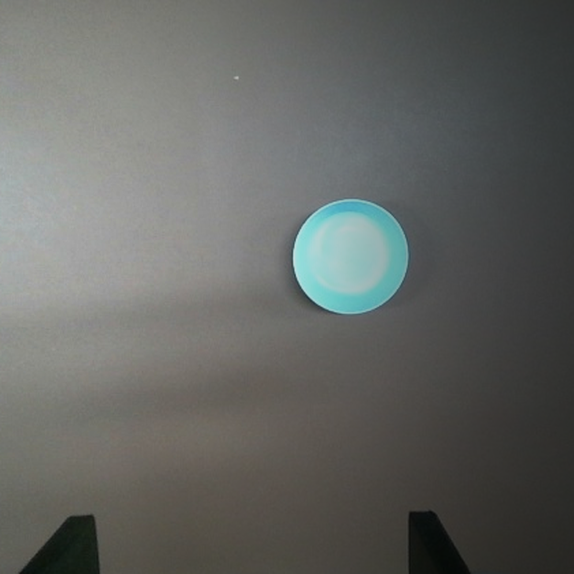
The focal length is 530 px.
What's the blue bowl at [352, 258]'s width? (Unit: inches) 5.0
